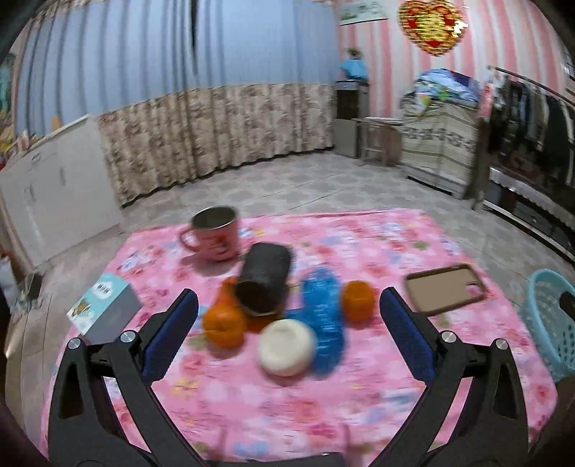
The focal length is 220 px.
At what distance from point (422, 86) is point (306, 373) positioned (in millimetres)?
2326

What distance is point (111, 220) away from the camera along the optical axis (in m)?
1.316

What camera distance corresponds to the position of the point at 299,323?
208 millimetres

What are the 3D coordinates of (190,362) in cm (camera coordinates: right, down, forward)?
(-10.8, 14.9, 19.8)

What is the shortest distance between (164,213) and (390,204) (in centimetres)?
174.7

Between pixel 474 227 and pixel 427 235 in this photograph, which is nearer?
pixel 427 235

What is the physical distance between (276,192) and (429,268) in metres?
1.552

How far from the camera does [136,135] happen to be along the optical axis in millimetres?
1588

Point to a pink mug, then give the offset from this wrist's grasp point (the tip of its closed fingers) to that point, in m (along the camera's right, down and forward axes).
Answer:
(214, 234), offset (-0.105, -0.027, 0.177)

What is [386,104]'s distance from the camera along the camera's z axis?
2252 millimetres

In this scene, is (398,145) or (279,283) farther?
(398,145)

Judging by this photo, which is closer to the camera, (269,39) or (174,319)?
(174,319)

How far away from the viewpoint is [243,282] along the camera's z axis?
225 mm

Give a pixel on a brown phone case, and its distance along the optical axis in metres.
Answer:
[445, 293], 0.253 metres

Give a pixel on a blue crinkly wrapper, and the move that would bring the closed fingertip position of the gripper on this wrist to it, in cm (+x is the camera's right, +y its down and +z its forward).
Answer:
[323, 316], offset (3.8, 5.8, 8.9)

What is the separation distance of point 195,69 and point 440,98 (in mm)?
2275

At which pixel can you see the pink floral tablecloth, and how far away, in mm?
[377, 395], 155 mm

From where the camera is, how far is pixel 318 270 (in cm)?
29.3

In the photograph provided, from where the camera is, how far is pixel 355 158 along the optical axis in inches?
103.91

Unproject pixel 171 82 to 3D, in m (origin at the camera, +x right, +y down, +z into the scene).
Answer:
(-1.082, -1.367, 1.534)

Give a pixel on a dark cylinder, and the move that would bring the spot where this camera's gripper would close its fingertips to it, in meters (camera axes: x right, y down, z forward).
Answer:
[264, 282], offset (-0.023, 0.020, 0.092)

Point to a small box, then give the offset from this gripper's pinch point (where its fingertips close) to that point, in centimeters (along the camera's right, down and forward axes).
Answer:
[104,311], offset (-23.1, 7.0, 6.4)

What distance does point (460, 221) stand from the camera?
4.217ft
